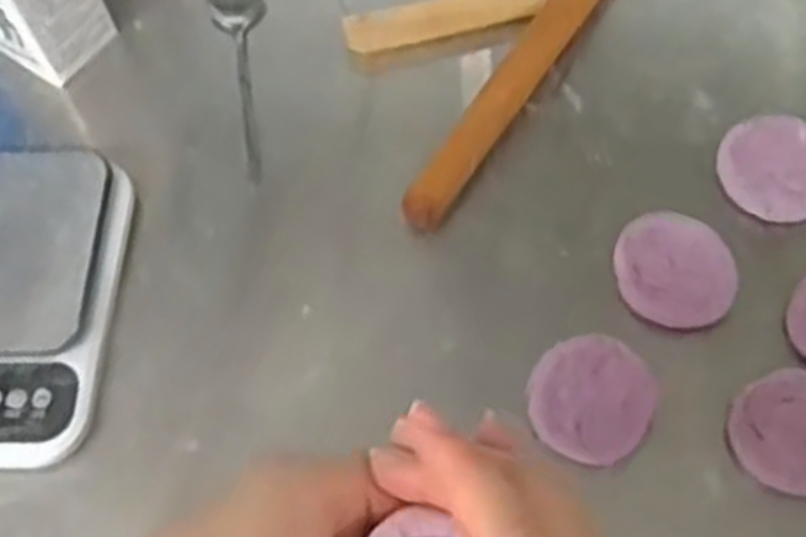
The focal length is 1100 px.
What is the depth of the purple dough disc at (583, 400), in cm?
65.9
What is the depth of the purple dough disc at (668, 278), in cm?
69.0
